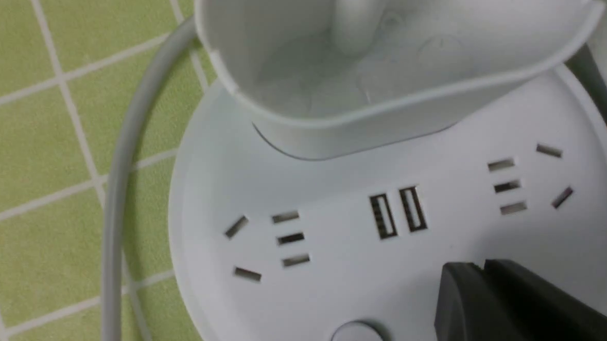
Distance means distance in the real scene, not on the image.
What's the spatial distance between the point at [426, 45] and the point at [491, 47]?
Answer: approx 1.9 cm
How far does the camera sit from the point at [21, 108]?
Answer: The point at [21, 108] sits about 16.9 cm away.
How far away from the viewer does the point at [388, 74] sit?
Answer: Maybe 14.0 cm.
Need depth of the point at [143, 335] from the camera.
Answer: The point at [143, 335] sits about 16.0 cm away.
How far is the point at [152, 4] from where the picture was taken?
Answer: Estimated at 17.3 cm.
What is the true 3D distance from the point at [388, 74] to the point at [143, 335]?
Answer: Best guess: 11.9 cm.
